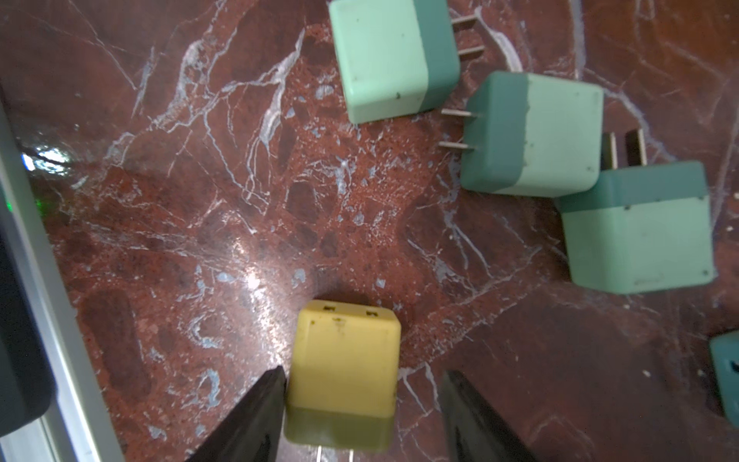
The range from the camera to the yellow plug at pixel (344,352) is 3.7 inches.
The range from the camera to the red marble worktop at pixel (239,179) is 4.8 inches.
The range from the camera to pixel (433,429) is 4.7 inches.
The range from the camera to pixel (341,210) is 4.8 inches.
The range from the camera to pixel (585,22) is 5.0 inches.
